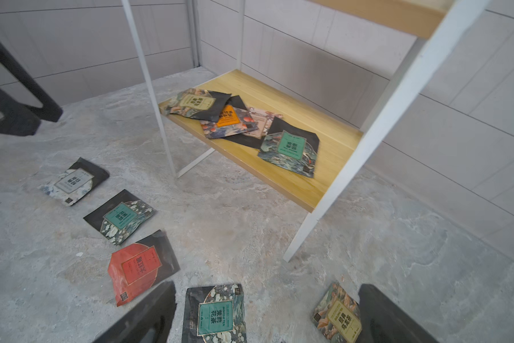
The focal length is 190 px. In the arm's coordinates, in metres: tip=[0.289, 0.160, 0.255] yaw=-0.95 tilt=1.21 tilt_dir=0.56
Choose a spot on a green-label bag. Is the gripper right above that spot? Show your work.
Green-label bag: pixel (291, 145)
Where the gripper would land: below the image
Gap right in the image ≈ 0.046 m
Gap up in the image ≈ 0.204 m
Image right, in the arm's axes = (cos(yaw), sin(yaw)) = (cos(-0.95), sin(-0.95)) = (0.582, -0.813)
Image up, in the arm's axes = (-sin(yaw), cos(yaw)) = (0.813, 0.582)
Move = gap right × image right + gap up × image up = 0.046 × (0.582, -0.813) + 0.204 × (0.813, 0.582) = (0.193, 0.081) m
Target = tip + move = (0.289, 0.160) + (0.193, 0.081) = (0.482, 0.241) m
Distance to move = √(0.193² + 0.081²) = 0.209 m
Lined up (within 0.02 m)? 0.209 ≥ 0.02, so no
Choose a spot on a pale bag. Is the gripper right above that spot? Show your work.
Pale bag: pixel (260, 120)
Where the gripper would land: below the image
Gap right in the image ≈ -0.002 m
Gap up in the image ≈ 0.256 m
Image right, in the arm's axes = (cos(yaw), sin(yaw)) = (cos(-0.95), sin(-0.95)) = (0.582, -0.813)
Image up, in the arm's axes = (-sin(yaw), cos(yaw)) = (0.813, 0.582)
Move = gap right × image right + gap up × image up = -0.002 × (0.582, -0.813) + 0.256 × (0.813, 0.582) = (0.207, 0.151) m
Target = tip + move = (0.289, 0.160) + (0.207, 0.151) = (0.496, 0.311) m
Distance to move = √(0.207² + 0.151²) = 0.256 m
Lined up (within 0.02 m)? 0.256 ≥ 0.02, so no
